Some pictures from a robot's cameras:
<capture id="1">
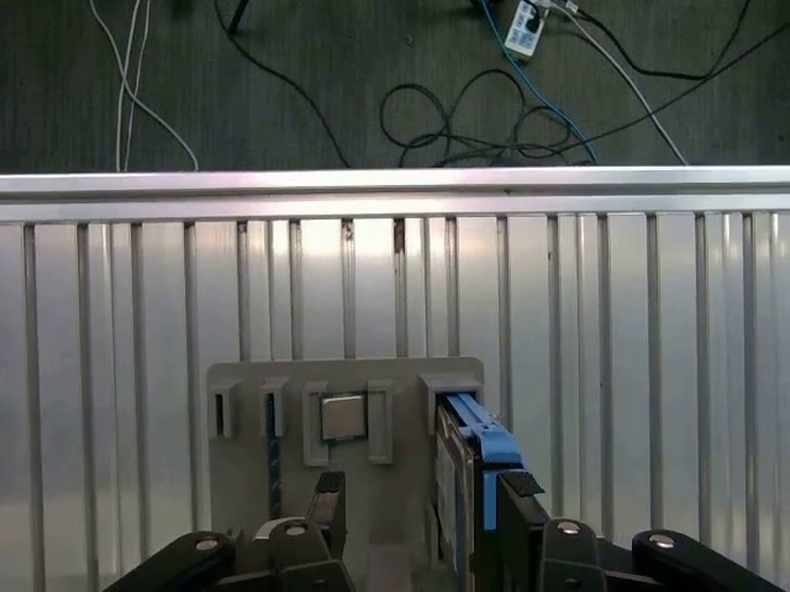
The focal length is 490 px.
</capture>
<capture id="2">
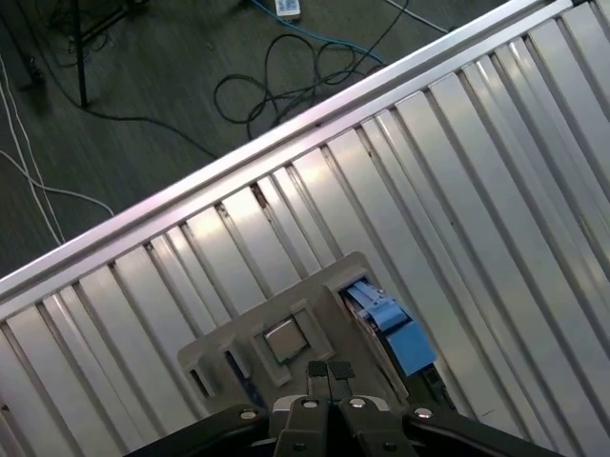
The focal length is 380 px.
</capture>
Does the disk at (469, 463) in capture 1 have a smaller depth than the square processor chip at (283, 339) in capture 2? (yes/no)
Yes.

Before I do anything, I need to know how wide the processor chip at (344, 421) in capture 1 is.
0.032 meters.

